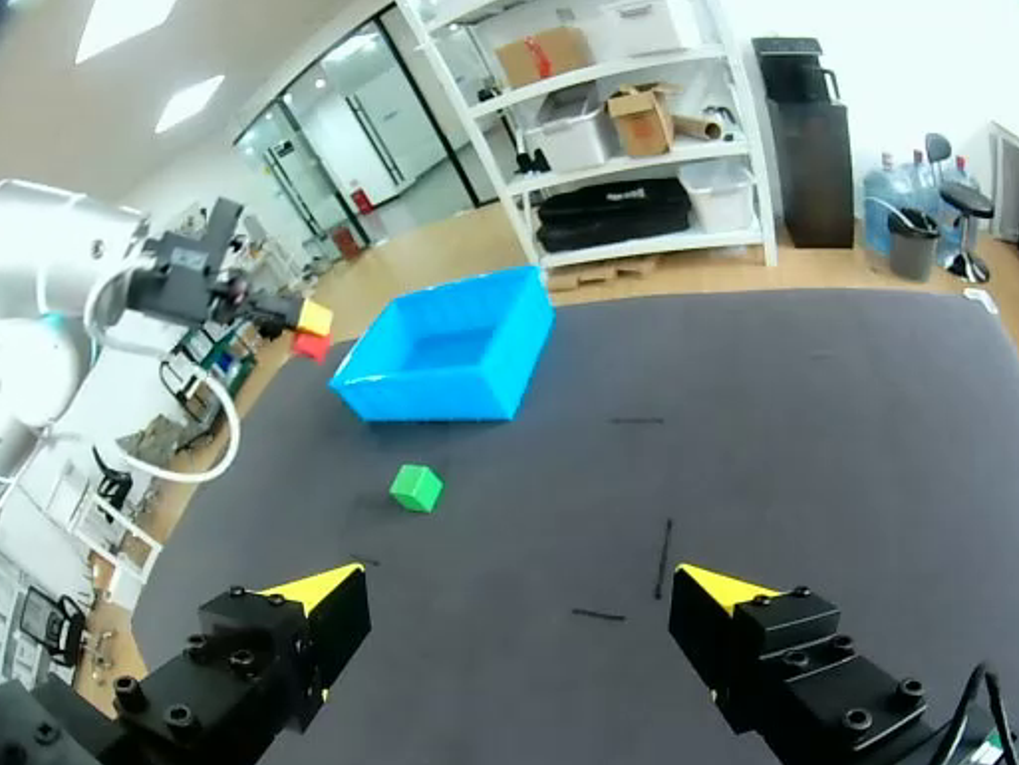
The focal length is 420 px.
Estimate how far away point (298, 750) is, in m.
0.24
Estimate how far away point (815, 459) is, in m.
0.26
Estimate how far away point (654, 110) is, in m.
1.15
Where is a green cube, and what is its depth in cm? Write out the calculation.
Pixel: (414, 485)
Endpoints: (393, 476), (440, 499)
Apparent size = √((440 - 393)² + (499 - 476)²) = 52 px
True size ≈ 4.8 cm
Distance from the camera = focal length · true size / apparent size = 420 · 4.8 / 52 = 38.8 cm
